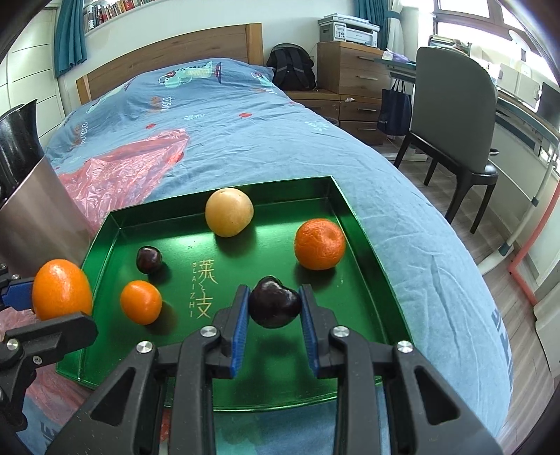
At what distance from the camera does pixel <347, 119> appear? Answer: Roughly 137.7 cm.
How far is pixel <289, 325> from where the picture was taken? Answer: Approximately 16.0 cm.
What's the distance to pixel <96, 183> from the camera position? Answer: Estimated at 33.1 cm.
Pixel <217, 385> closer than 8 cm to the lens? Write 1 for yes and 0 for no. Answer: 0
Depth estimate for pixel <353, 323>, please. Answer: That's 15.5 cm.
